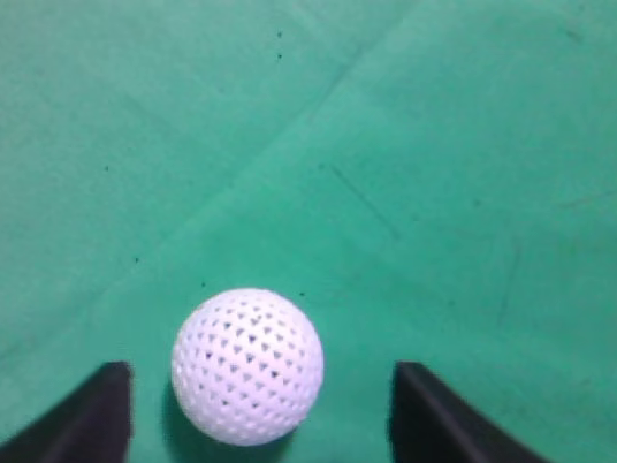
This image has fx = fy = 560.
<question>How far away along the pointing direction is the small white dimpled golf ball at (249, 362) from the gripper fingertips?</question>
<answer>about 1.5cm</answer>
